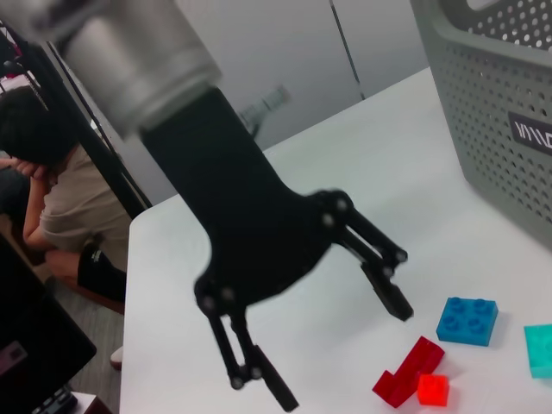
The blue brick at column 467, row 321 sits 339 mm from the camera.
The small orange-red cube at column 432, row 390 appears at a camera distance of 313 mm.
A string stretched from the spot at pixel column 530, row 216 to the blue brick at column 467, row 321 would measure 90 mm.
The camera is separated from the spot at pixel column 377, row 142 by 610 mm.
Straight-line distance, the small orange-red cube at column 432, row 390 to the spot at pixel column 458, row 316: 55 mm.
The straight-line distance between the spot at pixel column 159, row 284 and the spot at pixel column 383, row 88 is 488 mm.
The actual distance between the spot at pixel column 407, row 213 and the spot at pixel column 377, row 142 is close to 158 mm.
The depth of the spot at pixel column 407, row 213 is 475 mm.
